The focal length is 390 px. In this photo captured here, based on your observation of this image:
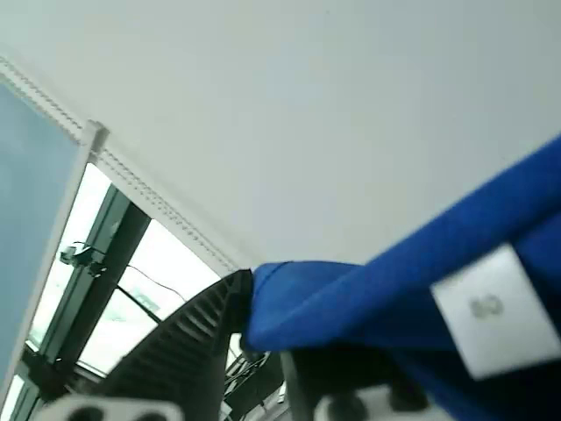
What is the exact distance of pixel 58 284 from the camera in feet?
3.68

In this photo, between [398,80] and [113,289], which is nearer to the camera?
[398,80]

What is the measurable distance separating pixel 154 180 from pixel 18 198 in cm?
36.0

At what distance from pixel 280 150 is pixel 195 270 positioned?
0.61 meters

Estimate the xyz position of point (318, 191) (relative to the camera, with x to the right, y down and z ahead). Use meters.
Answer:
(0.059, -0.029, 0.583)

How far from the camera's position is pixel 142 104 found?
616 mm

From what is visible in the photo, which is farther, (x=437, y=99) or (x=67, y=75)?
(x=67, y=75)

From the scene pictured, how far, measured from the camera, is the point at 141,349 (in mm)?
91

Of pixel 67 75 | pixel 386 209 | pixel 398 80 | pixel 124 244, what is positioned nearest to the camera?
pixel 398 80

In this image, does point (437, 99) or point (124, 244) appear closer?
point (437, 99)

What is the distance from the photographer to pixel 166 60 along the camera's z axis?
1.943 ft

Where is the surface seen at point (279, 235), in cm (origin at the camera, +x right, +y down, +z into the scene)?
(0.0, 3.7, 60.9)

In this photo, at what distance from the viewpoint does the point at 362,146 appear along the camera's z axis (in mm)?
558

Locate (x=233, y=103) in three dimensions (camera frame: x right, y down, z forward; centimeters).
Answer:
(-6.7, -15.9, 58.3)

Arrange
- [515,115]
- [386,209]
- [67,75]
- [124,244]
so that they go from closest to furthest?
[515,115] < [386,209] < [67,75] < [124,244]

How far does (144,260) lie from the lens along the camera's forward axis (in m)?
1.11

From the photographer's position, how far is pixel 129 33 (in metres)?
0.60

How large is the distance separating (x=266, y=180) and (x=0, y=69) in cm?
48.7

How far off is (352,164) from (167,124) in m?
0.29

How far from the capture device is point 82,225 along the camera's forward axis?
40.76 inches

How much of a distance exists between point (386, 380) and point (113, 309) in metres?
1.23

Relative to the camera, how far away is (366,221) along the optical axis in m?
0.59

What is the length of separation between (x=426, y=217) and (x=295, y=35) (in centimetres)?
30.8
